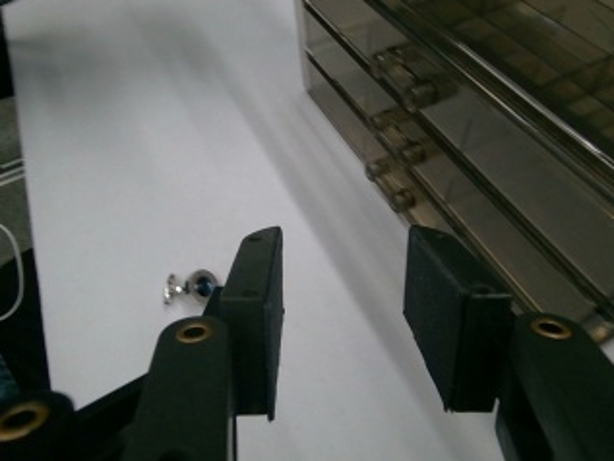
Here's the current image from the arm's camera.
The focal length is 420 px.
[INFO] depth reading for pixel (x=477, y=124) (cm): 15
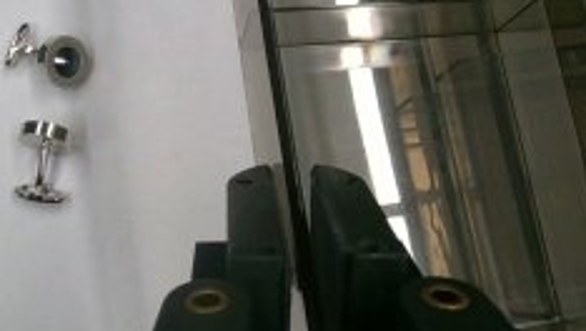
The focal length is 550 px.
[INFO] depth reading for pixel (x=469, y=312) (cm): 7
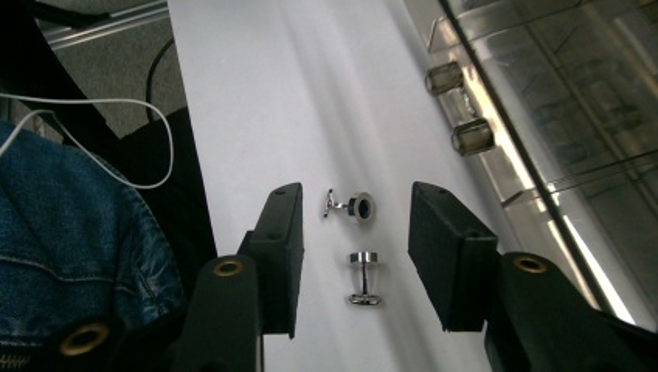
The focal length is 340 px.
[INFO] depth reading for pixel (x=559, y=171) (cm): 19
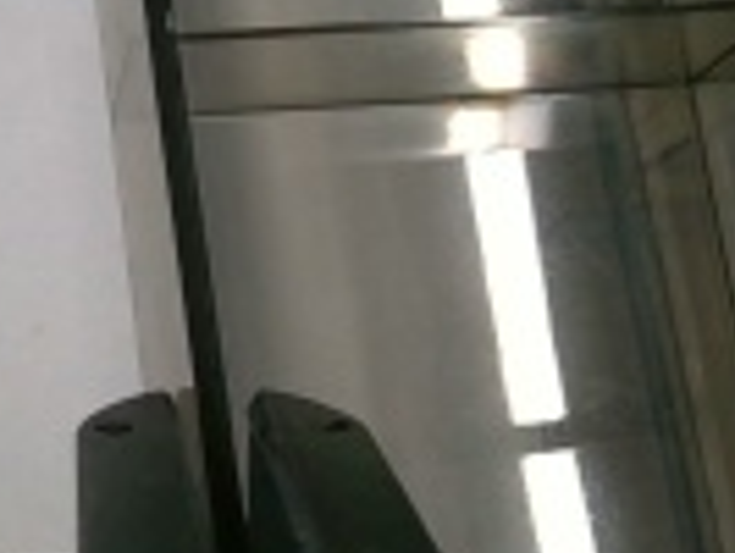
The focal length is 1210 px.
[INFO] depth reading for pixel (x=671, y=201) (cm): 22
